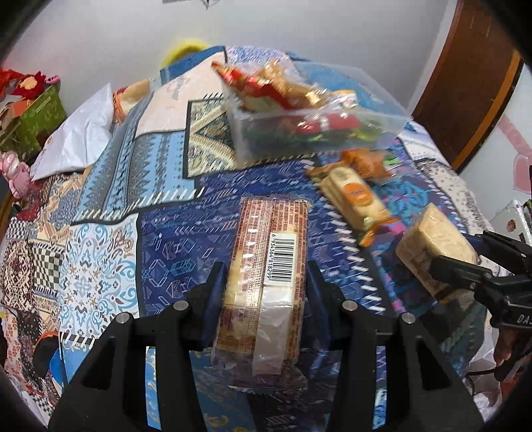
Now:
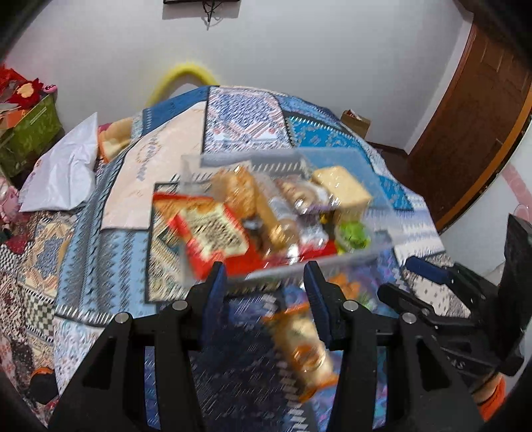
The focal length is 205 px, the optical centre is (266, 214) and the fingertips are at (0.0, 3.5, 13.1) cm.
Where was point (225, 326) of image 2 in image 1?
[270, 183]
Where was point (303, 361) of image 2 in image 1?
[353, 197]
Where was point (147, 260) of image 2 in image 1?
[185, 149]
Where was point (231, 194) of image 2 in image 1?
[268, 77]
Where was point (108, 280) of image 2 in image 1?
[142, 170]
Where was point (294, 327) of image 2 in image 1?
[339, 169]
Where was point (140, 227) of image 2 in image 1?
[176, 129]
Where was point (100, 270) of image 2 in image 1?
[134, 165]
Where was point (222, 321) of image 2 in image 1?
[266, 181]
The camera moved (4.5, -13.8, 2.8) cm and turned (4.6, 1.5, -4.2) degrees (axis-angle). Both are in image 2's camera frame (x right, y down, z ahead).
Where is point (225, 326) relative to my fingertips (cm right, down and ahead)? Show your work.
Match in image 1: (270, 183)
Lens distortion: too large to triangulate
Estimated depth ≈ 19.6 cm
Right of the camera ≈ -4.5 cm
Down from the camera ≈ 12.2 cm
Offset = (right, down, depth) - fingertips = (-4.5, 12.2, 19.6) - (0.0, 3.5, 13.1) = (-4.5, 8.7, 6.5) cm
Between the fingers? no
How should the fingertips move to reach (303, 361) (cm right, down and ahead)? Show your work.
Match in image 1: (353, 197)
Lens distortion: too large to triangulate
Estimated depth ≈ 15.9 cm
Right of the camera ≈ 3.6 cm
Down from the camera ≈ 14.3 cm
Offset = (right, down, depth) - fingertips = (3.6, 14.3, 15.9) - (0.0, 3.5, 13.1) = (3.6, 10.8, 2.8) cm
Between the fingers? no
